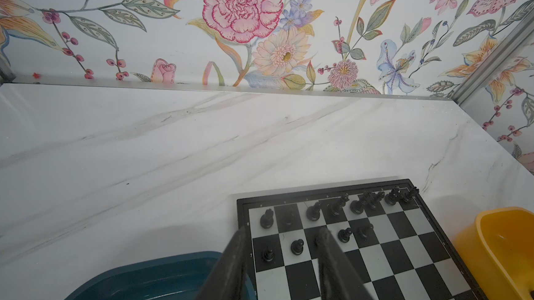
Q: If I want the fingers aimed exactly at the chessboard near (406, 261), how do I shift them without going forward?
1) left: 17.3 cm, down: 20.1 cm
2) left: 17.3 cm, up: 20.1 cm
3) right: 17.3 cm, up: 20.1 cm
4) right: 17.3 cm, down: 20.1 cm
A: 4)
Q: Which way is the dark teal tray near (157, 285) from the fingertips, left or right, and how far?
1) left: 13.0 cm
2) right: 13.0 cm
A: 1)
Q: How much approach distance remains between the fingertips and the dark teal tray near (157, 285)?
1) 6.4 cm
2) 4.2 cm
3) 2.8 cm
4) 1.9 cm
A: 1)
Q: How far is the chessboard near (406, 261) beyond where the jaws currently end, along the gripper axis?
1) 11.4 cm
2) 6.0 cm
A: 1)
Q: Give the up/down error between the gripper's forward axis and the dark teal tray near (157, 285), measured in the wrist camera view.
1) down: 15.3 cm
2) up: 15.3 cm
A: 1)
